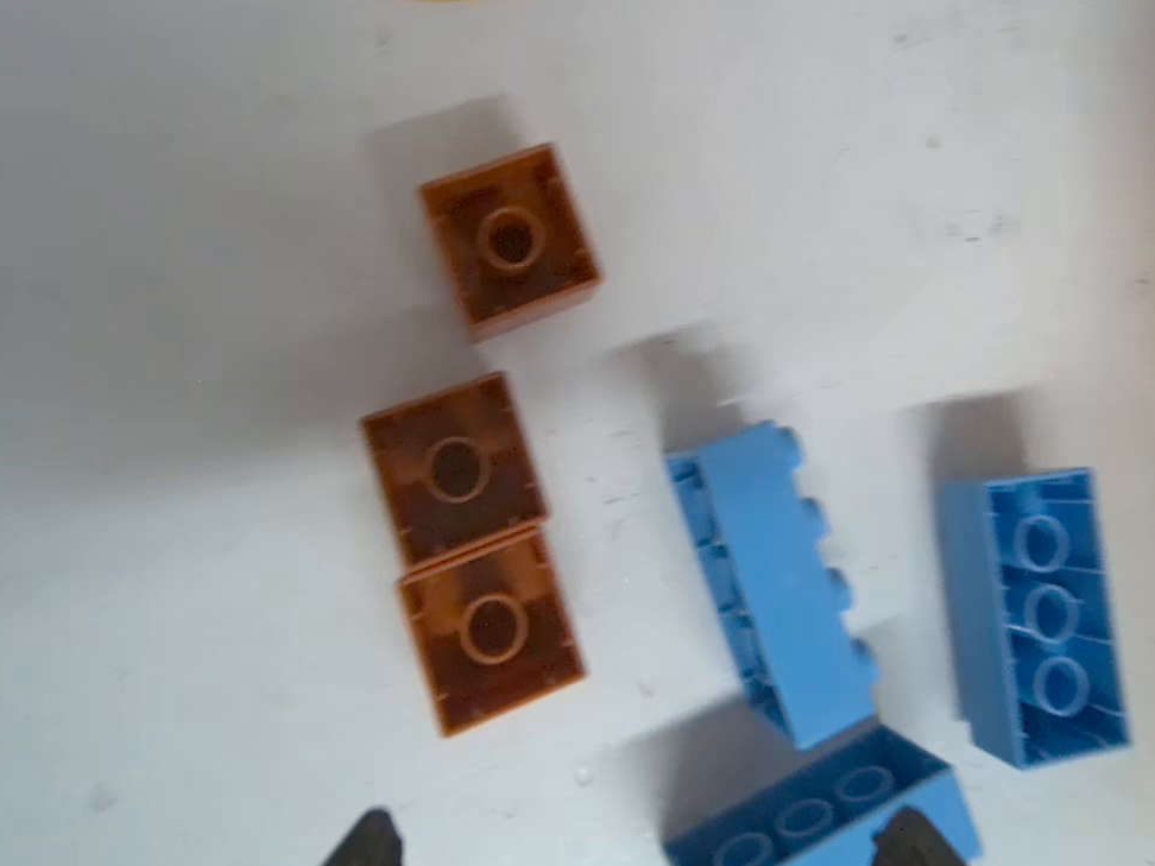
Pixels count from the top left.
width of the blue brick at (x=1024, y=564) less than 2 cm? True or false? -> False
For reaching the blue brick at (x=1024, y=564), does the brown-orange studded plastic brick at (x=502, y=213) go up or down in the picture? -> down
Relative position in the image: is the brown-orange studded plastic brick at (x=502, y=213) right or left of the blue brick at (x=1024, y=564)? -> left
